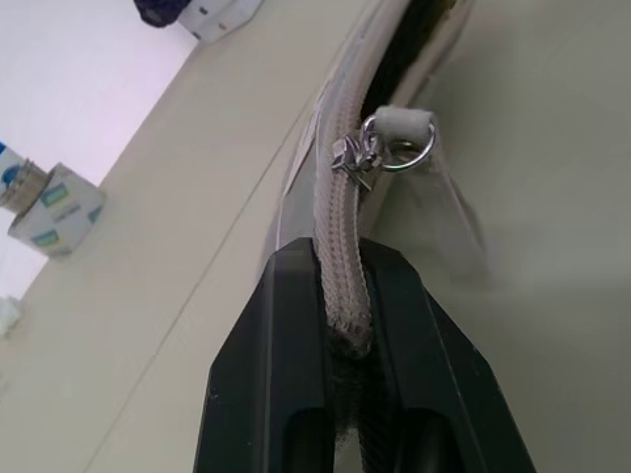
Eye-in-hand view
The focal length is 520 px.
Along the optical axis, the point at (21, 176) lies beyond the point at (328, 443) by 43.0 cm.
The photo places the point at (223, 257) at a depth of 27.9 cm.
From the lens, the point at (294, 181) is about 11.7 cm away.
